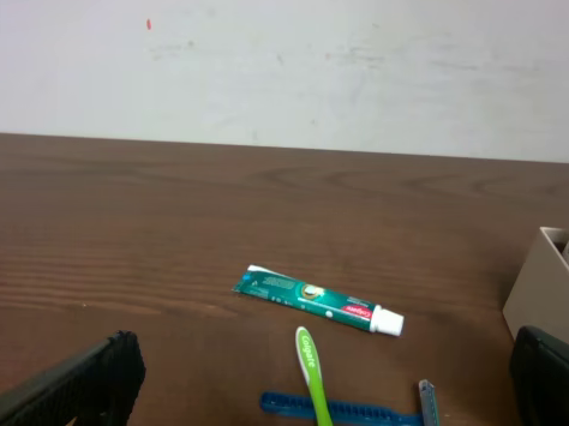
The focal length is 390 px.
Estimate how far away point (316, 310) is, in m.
0.315
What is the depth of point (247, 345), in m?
0.294
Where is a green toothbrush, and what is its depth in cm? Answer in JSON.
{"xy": [305, 343], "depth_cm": 27.9}
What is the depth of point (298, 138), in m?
0.608
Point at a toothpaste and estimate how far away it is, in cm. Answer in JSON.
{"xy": [264, 283], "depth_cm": 33.6}
